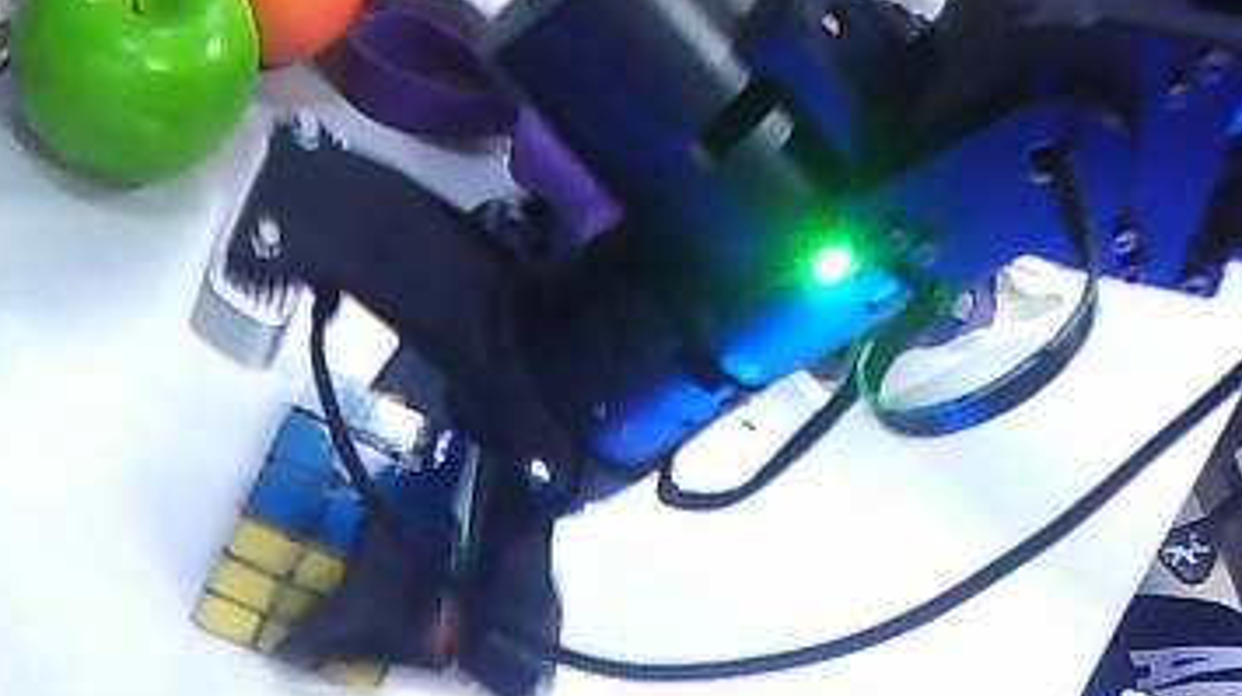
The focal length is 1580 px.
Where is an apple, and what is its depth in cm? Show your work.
Location: (131, 33)
Edge pixels: (12, 57), (257, 57)
Size in pixels = 257 − 12 = 245 px
Real size ≈ 7.7 cm
Distance from the camera = focal length × real size / size in pixels = 1580 × 7.7 / 245 = 49.7 cm
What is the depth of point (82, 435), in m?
0.47
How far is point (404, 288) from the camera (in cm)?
38.9
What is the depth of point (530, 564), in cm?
38.4
